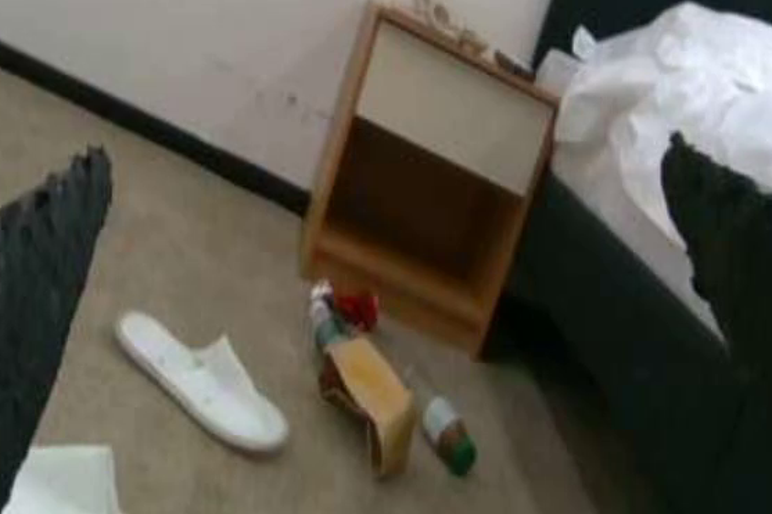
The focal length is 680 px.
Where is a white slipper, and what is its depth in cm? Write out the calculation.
Location: (207, 380)
Endpoints: (142, 313), (281, 445)
Apparent size = √((281 - 142)² + (445 - 313)²) = 192 px
Physical size ≈ 25.4 cm
Depth = focal length × physical size / apparent size = 680 × 25.4 / 192 = 90.0 cm
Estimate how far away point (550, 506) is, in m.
1.054
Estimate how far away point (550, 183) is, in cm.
132.6
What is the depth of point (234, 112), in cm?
162.5
